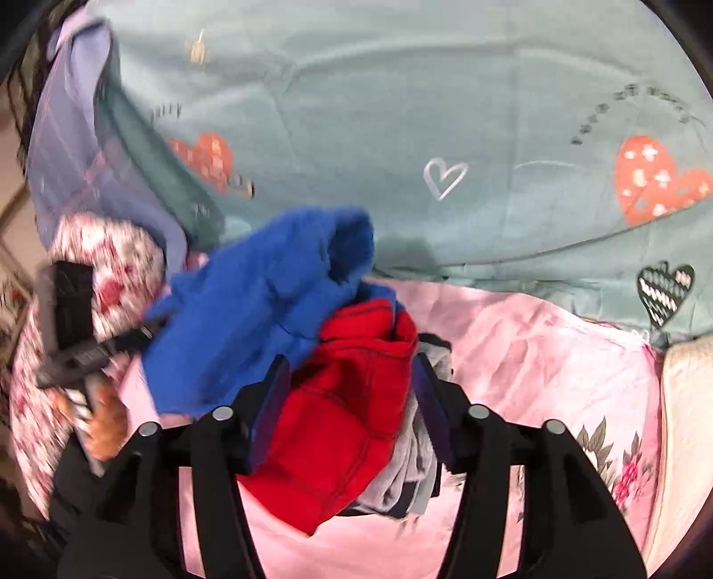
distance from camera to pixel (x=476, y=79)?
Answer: 16.6 centimetres
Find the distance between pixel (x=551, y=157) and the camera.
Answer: 18.9 centimetres
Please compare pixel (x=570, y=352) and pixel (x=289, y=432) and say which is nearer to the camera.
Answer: Pixel (x=289, y=432)
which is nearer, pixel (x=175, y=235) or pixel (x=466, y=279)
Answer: Pixel (x=466, y=279)
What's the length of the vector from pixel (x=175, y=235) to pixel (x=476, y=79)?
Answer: 52.0 centimetres
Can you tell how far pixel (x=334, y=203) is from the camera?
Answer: 34.5 centimetres
